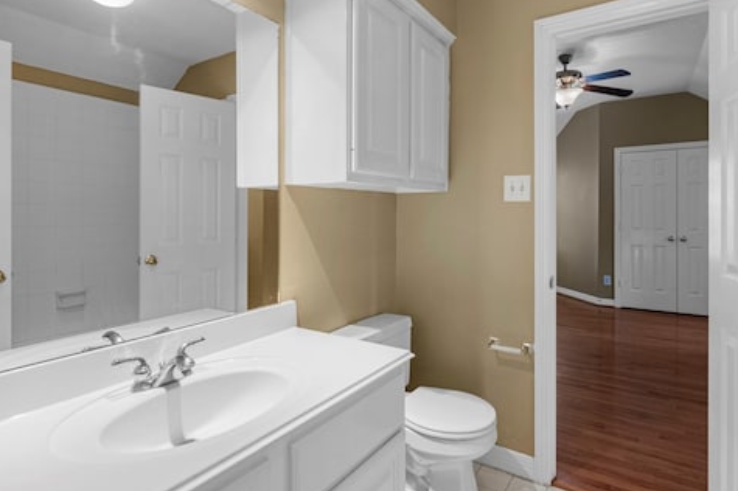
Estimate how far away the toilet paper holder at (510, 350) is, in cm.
199.9
